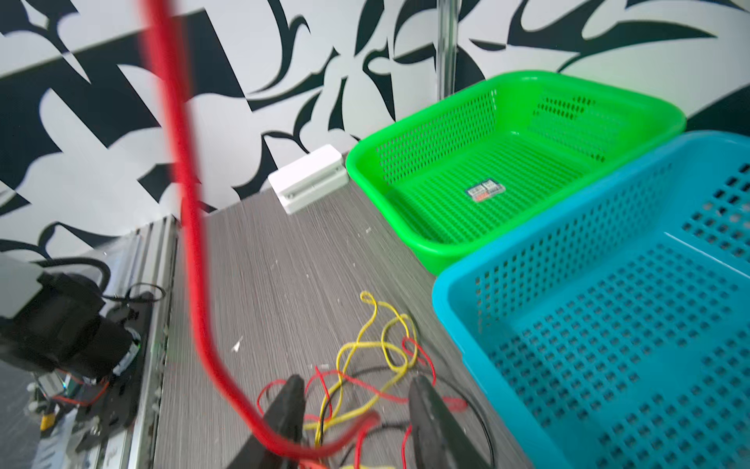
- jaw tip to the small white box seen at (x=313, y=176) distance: 420mm
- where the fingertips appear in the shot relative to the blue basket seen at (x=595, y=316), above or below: below
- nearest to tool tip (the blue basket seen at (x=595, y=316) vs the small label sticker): the blue basket
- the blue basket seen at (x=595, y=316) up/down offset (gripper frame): down 101mm
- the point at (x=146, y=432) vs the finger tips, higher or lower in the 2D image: lower
